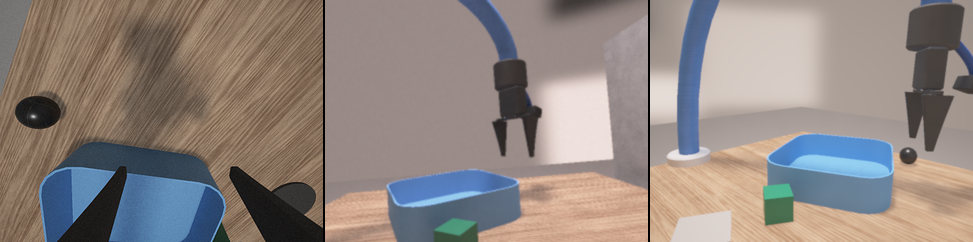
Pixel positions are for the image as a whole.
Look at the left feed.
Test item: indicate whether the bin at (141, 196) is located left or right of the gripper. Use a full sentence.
Horizontally, the bin at (141, 196) is offset from the gripper to the left.

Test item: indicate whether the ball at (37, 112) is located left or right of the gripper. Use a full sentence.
Horizontally, the ball at (37, 112) is offset from the gripper to the left.

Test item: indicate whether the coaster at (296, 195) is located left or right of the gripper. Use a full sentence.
Horizontally, the coaster at (296, 195) is offset from the gripper to the right.

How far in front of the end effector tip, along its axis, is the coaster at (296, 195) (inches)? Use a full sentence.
The forward distance from the fingertips along the gripper's axis to the coaster at (296, 195) is 3.8 inches.

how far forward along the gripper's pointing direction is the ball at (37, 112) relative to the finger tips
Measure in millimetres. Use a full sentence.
Looking down the gripper's axis, the fingertips are behind the ball at (37, 112) by 53 millimetres.

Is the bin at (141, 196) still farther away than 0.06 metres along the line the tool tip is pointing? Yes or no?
yes

